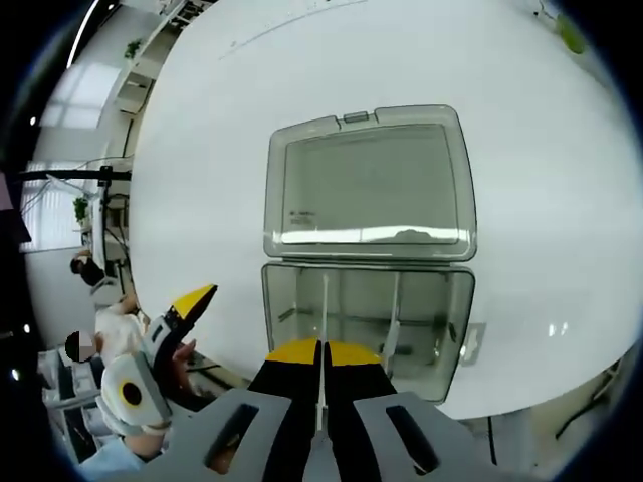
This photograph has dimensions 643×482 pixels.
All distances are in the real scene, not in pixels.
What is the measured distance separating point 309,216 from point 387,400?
0.14m

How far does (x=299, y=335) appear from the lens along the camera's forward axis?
0.706 feet

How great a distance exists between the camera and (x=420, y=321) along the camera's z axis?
0.16 m

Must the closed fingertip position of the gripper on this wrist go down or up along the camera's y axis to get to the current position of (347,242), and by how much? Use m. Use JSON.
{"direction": "up", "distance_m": 0.064}

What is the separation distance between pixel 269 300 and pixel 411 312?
4.84 inches

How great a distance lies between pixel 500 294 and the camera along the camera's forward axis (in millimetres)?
134

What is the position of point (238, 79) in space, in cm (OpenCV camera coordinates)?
(-12.9, -25.6, 23.4)

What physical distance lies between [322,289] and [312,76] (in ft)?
0.78

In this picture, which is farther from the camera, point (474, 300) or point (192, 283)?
point (192, 283)

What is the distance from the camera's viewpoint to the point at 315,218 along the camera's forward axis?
0.17 metres

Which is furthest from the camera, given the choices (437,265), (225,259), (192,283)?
(192,283)

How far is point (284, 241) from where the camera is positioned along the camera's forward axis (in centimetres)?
17.6

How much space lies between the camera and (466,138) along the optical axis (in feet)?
0.45

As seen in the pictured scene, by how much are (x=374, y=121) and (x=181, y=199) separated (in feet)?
1.05

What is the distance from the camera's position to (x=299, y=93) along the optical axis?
0.20 m

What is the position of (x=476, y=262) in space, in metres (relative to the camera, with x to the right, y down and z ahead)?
(0.129, 0.014, 0.143)

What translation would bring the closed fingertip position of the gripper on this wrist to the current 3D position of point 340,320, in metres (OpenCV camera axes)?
(0.013, 0.010, 0.070)

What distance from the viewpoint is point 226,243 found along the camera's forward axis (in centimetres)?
25.2

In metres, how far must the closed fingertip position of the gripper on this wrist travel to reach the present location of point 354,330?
0.07

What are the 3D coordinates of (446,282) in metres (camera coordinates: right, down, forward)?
(0.103, 0.031, 0.153)

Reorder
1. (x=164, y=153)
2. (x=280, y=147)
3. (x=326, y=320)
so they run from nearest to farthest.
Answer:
(x=280, y=147)
(x=326, y=320)
(x=164, y=153)

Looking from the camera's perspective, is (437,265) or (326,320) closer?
(437,265)

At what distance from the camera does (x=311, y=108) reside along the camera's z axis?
191 millimetres

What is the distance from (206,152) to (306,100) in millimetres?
174

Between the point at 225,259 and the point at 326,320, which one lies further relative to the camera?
the point at 225,259

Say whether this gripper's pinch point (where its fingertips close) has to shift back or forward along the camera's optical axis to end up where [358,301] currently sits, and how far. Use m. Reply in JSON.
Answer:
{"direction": "forward", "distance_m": 0.061}

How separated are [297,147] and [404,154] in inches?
3.59
